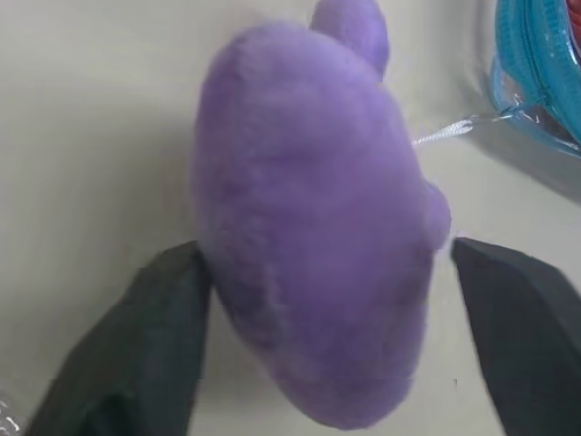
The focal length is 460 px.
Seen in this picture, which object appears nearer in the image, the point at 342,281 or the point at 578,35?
the point at 342,281

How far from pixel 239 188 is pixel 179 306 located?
0.021 m

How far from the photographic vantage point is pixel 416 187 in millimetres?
92

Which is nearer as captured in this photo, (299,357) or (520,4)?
(299,357)

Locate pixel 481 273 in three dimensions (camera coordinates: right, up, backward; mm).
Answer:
(36, -10, -85)

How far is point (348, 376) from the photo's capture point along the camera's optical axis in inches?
3.48

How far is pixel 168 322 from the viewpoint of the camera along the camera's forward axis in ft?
0.227

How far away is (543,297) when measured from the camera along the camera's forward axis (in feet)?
0.226

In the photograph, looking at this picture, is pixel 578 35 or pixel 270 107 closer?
pixel 270 107

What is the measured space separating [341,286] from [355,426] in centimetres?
3.8

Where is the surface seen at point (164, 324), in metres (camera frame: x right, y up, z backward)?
(-0.018, -0.016, -0.068)

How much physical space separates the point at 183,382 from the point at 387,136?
0.180 ft

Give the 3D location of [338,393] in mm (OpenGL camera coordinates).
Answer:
(9, -34, -90)

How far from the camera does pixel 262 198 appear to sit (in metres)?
0.076

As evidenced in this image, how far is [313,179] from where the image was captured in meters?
0.077

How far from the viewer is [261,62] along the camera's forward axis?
0.076m

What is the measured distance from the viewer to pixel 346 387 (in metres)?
0.090

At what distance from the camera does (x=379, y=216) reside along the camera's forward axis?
84 mm
